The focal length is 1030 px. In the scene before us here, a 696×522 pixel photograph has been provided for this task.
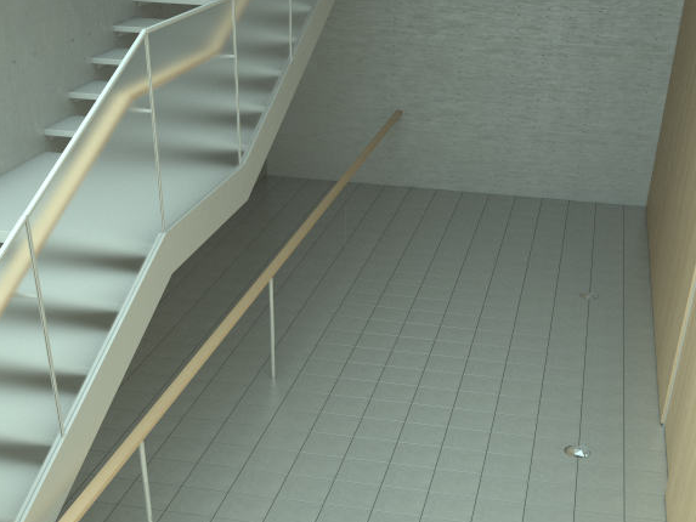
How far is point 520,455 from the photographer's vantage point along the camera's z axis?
24.0 ft

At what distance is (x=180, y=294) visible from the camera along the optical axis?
10.2 metres

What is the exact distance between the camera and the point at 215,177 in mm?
7215

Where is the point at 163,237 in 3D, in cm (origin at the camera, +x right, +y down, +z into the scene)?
(-105, -11, 628)

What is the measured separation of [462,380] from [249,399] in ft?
5.68

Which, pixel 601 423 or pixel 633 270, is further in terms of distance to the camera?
pixel 633 270

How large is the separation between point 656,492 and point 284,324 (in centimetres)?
387

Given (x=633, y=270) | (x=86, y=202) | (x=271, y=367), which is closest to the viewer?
(x=86, y=202)

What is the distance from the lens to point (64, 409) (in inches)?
199

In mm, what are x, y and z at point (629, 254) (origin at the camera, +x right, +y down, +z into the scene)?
(2990, -56, 11589)

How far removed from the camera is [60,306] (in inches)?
198

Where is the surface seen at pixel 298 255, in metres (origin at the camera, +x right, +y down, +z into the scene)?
(-0.51, -0.03, 11.29)

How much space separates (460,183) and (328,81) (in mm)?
1954

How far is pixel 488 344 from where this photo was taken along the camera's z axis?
9.21m

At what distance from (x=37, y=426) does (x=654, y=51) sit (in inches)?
386

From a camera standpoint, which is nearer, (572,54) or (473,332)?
(473,332)

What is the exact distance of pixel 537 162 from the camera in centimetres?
1342

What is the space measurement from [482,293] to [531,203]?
319 centimetres

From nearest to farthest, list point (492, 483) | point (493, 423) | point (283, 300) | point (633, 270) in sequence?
1. point (492, 483)
2. point (493, 423)
3. point (283, 300)
4. point (633, 270)

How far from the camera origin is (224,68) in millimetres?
7303

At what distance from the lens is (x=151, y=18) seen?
9852 millimetres

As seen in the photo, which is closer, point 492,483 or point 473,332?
point 492,483

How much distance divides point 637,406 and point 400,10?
6.59 metres
